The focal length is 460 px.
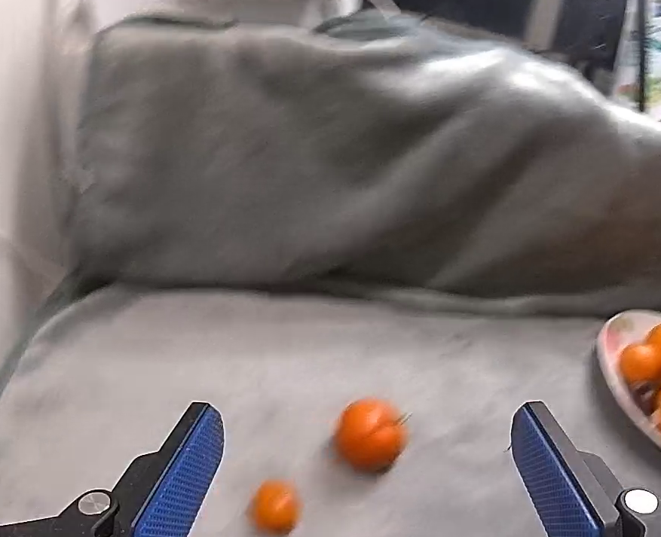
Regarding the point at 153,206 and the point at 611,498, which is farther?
the point at 153,206

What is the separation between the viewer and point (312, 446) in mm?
262

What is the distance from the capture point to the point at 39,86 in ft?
0.929

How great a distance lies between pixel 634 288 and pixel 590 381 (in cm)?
14.5

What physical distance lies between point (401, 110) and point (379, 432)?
7.97 inches

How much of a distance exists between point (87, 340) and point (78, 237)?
0.241 feet

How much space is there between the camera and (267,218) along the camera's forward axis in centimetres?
33.7

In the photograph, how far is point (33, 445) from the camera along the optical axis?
22.3 centimetres

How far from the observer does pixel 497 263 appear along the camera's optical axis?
37.7 cm

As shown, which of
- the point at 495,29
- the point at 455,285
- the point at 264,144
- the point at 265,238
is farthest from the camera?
the point at 495,29

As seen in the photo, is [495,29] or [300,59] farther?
[495,29]

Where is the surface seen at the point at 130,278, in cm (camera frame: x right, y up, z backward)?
(-15.8, -0.7, -34.1)

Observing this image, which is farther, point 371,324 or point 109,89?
point 371,324

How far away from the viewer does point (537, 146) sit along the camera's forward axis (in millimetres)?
321

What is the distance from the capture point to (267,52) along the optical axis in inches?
11.29

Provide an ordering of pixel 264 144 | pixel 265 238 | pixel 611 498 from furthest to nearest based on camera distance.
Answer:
pixel 265 238 > pixel 264 144 > pixel 611 498

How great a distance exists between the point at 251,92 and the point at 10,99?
0.575ft

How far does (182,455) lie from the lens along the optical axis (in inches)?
3.59

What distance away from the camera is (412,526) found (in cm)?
22.3

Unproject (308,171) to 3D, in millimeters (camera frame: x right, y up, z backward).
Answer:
(-16, 68, -322)

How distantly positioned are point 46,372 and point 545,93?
0.412 meters

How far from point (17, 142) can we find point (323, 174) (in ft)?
0.757

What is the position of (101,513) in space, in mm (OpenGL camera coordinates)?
(-44, -45, -70)
